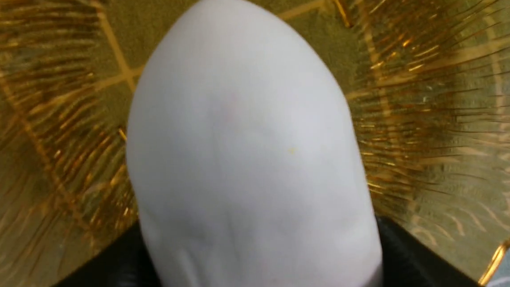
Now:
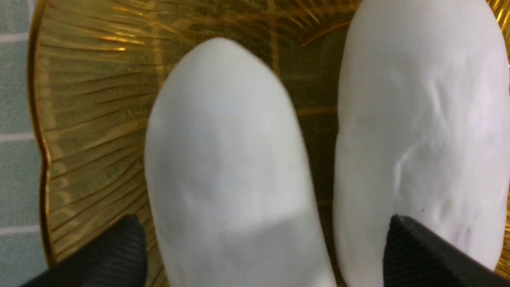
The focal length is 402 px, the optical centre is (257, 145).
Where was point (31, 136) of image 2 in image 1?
out of view
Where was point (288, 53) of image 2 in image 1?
[113, 8]
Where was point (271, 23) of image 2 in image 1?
out of view
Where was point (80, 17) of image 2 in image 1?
out of view
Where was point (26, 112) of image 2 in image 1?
out of view
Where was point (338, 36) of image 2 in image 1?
out of view
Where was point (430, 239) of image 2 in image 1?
on the gripper
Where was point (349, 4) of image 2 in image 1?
out of view
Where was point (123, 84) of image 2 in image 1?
out of view
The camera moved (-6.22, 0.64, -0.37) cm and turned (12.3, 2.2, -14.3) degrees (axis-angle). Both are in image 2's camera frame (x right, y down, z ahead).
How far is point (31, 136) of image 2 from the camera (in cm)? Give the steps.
Match in image 1: out of view, so can't triangulate
Depth by eye ~ 16.7 cm
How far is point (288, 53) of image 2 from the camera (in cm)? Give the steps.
Match in image 1: (113, 8)
Lens distortion: small
Without the rotation = (113, 8) rotated by (-12.3, -2.2, 14.3) degrees = (131, 66)
Parallax in x = 131 - 288 = -157 px
Pixels from centre = 131 - 257 = -126 px
Depth = (focal length * move right - pixels from centre * move ahead) / parallax = (402 * (-6.22) - (-126) * (-0.37)) / (-157) = (-2500.44 - 46.62) / (-157) = -2547.06 / (-157) = 16.2 cm
